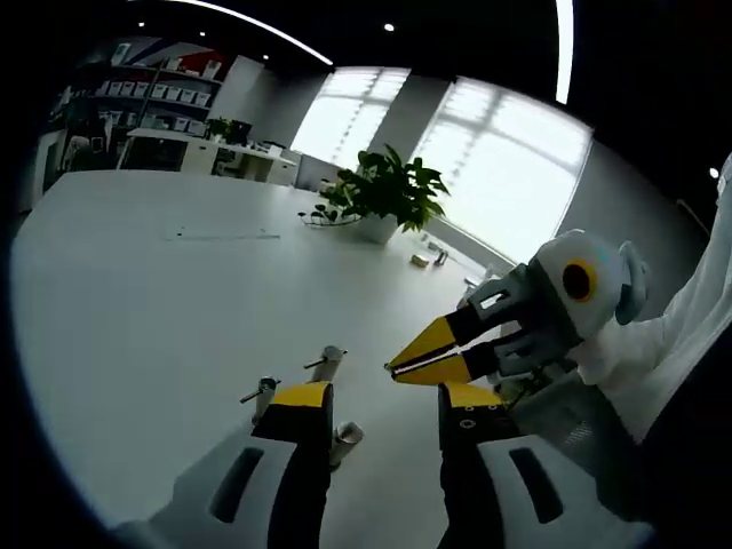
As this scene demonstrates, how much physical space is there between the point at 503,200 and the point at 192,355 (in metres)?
2.547

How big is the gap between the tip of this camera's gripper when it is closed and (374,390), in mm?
180

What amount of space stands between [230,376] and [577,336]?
0.984 feet

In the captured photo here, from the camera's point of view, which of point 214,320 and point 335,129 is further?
point 335,129

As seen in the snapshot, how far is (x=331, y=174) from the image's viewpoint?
1.721 meters

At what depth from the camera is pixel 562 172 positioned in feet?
5.703

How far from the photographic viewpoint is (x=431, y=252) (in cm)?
127.8

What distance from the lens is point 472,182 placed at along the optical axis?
2244 mm

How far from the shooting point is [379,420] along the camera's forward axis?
0.779ft

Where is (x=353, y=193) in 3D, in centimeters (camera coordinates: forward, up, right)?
(81.5, 30.5, -9.6)

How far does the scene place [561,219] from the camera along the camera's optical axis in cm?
181.7

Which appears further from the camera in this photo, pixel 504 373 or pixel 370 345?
pixel 370 345

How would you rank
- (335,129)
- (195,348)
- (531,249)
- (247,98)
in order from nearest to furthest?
(195,348) < (531,249) < (335,129) < (247,98)

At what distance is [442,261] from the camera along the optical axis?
109.0 cm

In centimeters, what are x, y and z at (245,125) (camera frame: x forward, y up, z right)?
(268.1, 234.9, -205.7)

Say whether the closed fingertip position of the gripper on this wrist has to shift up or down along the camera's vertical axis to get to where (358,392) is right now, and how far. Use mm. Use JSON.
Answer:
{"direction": "down", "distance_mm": 73}

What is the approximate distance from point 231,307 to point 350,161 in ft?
10.605

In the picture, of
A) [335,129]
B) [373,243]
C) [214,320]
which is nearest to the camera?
[214,320]

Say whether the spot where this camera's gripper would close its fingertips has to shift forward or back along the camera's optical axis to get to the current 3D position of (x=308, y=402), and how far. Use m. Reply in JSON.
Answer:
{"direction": "back", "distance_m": 0.038}

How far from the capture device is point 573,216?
1.725 metres

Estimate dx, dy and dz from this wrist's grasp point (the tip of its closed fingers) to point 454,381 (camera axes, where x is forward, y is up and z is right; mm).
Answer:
(23, -5, 43)

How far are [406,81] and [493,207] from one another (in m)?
2.049

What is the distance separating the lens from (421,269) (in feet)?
2.863

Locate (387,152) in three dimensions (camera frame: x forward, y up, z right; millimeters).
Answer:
(2645, 1544, 71)

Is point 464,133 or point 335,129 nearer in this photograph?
point 464,133

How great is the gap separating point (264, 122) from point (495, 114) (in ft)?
14.779

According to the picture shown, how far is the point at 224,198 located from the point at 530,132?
8.886ft
